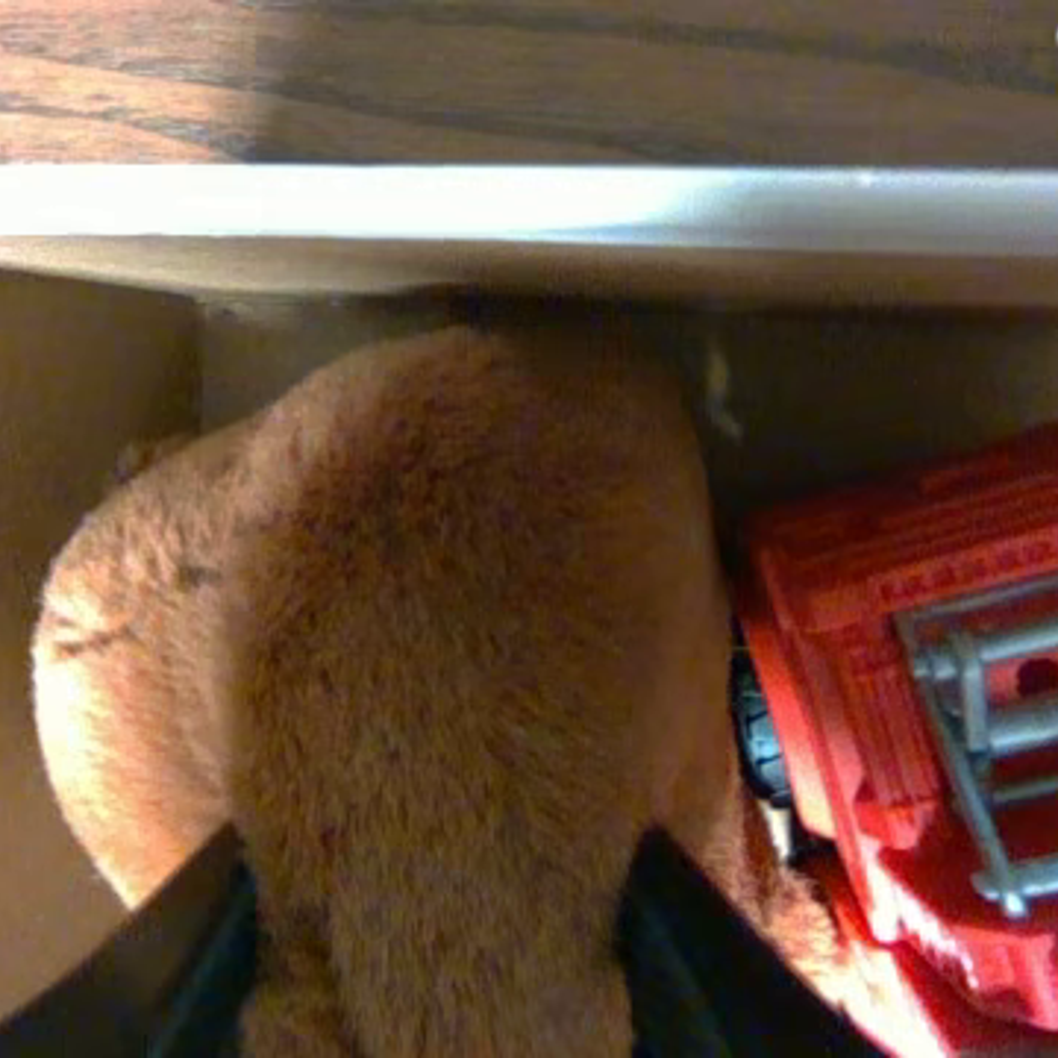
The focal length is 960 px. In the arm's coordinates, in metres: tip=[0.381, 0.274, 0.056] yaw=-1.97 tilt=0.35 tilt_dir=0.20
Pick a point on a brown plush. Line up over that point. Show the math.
Brown plush: at (380, 645)
Spot straight below the gripper: (433, 875)
Error right in the image: about -0.002 m
Error up in the image: about 0.027 m
Image right, in the arm's axes = (cos(yaw), sin(yaw)) = (cos(-1.97), sin(-1.97)) = (-0.389, -0.921)
Image up, in the arm's axes = (-sin(yaw), cos(yaw)) = (0.921, -0.389)
Move = error right * image right + error up * image up = -0.002 * (-0.389, -0.921) + 0.027 * (0.921, -0.389) = (0.026, -0.009) m
New position = tip + move = (0.381, 0.274) + (0.026, -0.009) = (0.407, 0.265) m
Distance to move = sqrt(0.026^2 + (-0.009)^2) = 0.028 m
Lined up already (within 0.02 m)? 0.028 >= 0.02, so no
